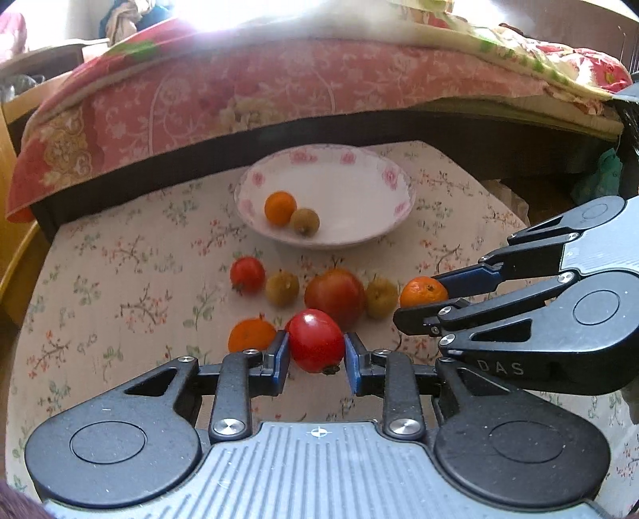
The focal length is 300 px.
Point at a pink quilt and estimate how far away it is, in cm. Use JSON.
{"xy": [240, 92], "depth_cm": 31.7}
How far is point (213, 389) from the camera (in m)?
0.094
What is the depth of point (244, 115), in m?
0.333
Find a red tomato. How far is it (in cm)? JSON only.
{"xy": [316, 345], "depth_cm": 13.5}
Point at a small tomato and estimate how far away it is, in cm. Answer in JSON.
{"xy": [248, 274], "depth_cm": 22.8}
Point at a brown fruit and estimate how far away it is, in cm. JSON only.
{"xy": [304, 220], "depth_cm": 25.9}
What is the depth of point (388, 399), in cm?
7.4
